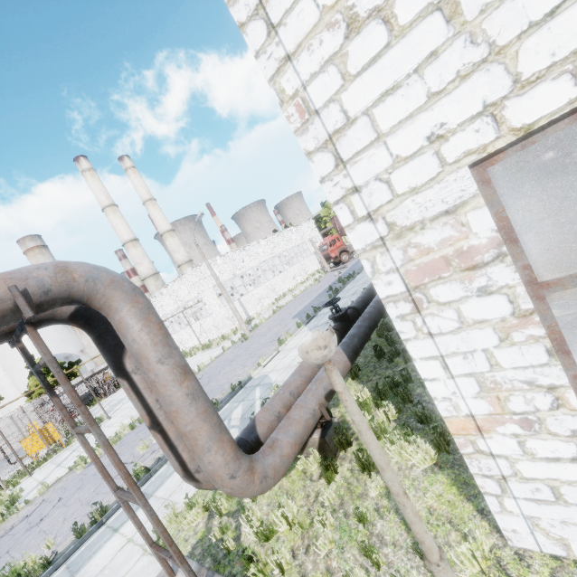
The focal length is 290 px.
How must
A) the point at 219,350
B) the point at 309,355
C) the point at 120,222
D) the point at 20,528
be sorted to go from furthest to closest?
the point at 120,222 → the point at 219,350 → the point at 20,528 → the point at 309,355

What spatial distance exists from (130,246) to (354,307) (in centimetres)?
4470

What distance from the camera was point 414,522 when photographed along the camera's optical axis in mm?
2214

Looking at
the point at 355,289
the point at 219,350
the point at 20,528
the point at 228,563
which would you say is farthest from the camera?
the point at 219,350

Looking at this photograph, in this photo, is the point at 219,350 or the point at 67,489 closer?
the point at 67,489

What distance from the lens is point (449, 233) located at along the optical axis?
2385 mm

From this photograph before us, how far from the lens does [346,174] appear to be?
2647 millimetres

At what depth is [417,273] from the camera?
264 centimetres

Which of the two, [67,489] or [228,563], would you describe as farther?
[67,489]

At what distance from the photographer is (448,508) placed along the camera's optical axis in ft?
12.7

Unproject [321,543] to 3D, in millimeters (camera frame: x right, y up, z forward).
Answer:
(475, -3660, 4160)

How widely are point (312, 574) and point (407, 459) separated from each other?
219 cm

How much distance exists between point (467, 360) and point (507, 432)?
82cm

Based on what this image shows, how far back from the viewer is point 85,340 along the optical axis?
77821 mm

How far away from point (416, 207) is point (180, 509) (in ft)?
26.7

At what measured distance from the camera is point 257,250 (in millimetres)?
36908

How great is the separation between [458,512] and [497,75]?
4.78m

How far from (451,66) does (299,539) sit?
20.2 ft

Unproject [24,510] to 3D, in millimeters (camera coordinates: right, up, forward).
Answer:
(-11157, -9400, 12251)

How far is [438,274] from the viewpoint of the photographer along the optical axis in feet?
8.37

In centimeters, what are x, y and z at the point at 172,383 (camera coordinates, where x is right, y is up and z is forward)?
(-162, -132, 404)

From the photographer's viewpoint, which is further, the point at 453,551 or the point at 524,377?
the point at 453,551

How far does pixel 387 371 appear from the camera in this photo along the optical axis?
7855mm
